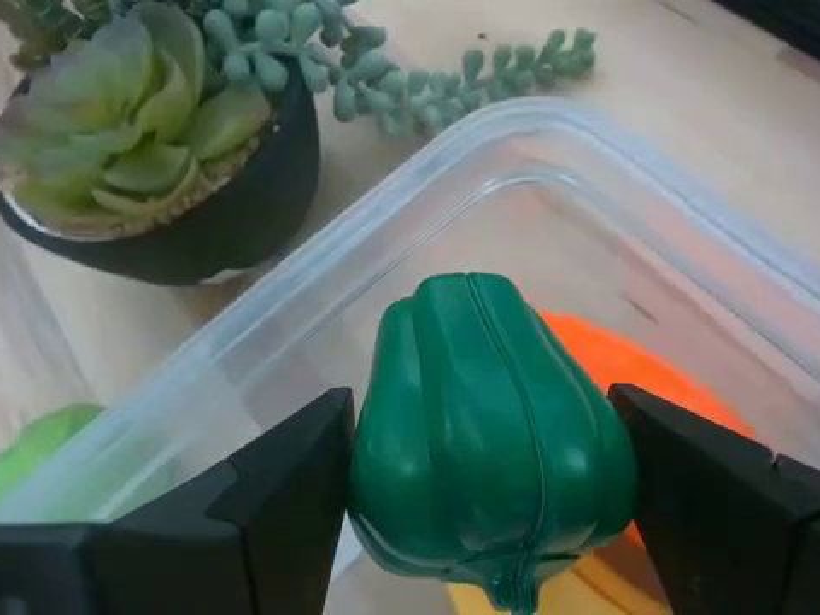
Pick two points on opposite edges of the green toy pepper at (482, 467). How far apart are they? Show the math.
True span ≈ 4.7 cm
Edge pixels: (377, 342), (565, 567)
Span in pixels = √((565 - 377)² + (567 - 342)²) = 293 px
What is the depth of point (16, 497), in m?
0.115
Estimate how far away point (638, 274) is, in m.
0.176
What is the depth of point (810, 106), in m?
0.184
